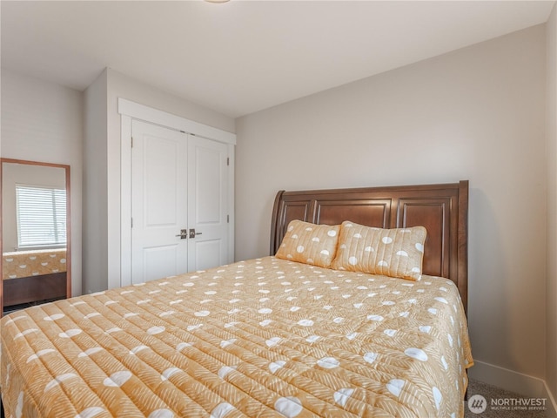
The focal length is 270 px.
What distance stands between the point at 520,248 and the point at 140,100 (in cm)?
343

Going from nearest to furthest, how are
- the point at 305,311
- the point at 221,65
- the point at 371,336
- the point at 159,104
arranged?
the point at 371,336
the point at 305,311
the point at 221,65
the point at 159,104

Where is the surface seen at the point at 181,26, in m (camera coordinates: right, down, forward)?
(-0.68, -1.27, 1.89)

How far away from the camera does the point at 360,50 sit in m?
2.15

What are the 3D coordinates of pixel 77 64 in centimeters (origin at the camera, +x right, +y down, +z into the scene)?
(-177, -126, 238)

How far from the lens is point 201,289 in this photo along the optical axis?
1642 millimetres

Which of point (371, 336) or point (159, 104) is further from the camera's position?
point (159, 104)

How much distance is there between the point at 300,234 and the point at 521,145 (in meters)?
1.76

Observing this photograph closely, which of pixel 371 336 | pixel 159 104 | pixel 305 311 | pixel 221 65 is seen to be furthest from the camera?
pixel 159 104

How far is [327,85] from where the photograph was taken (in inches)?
109

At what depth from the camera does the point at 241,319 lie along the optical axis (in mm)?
1208

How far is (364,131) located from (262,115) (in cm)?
141

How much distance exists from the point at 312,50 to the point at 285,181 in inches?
56.4

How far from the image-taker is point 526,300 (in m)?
1.87

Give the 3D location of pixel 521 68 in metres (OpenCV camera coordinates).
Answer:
(1.71, -0.99, 1.91)

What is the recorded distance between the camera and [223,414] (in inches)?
25.2

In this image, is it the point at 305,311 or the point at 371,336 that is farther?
the point at 305,311

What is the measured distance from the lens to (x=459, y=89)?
2.14 metres

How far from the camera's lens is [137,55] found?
7.34 ft

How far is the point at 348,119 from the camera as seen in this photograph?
2.72 metres

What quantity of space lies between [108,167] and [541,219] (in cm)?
339

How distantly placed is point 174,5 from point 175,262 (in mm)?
2359

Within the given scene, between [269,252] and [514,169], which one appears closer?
[514,169]
